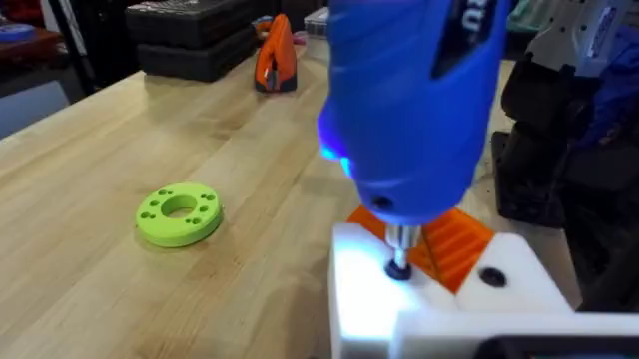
larger camera distance the spot at 183,74 or the spot at 320,246:
The spot at 183,74
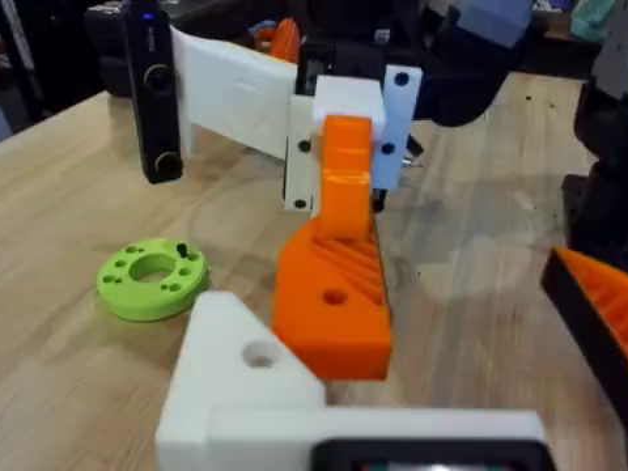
larger camera distance the spot at 616,88 or the spot at 216,418:
The spot at 616,88
